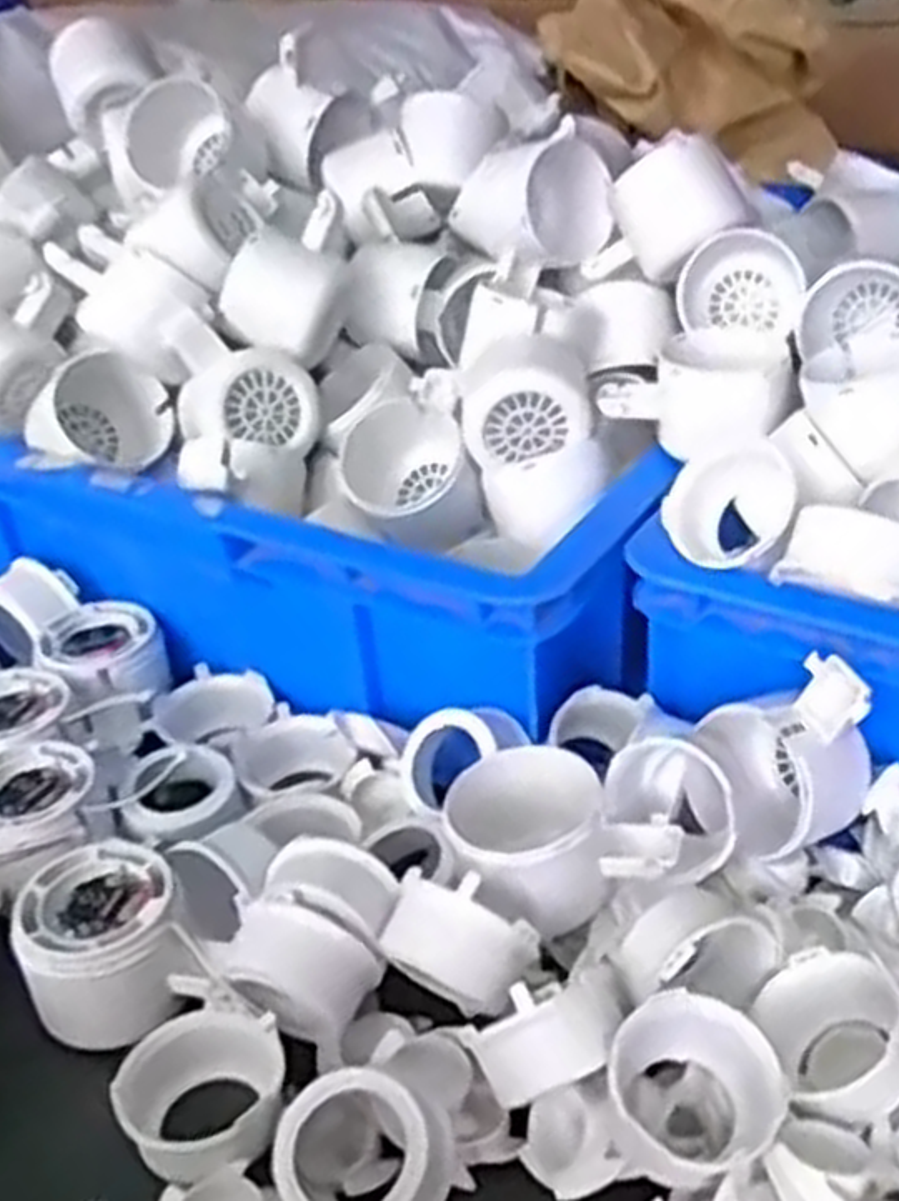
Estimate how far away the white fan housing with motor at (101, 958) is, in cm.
46.1
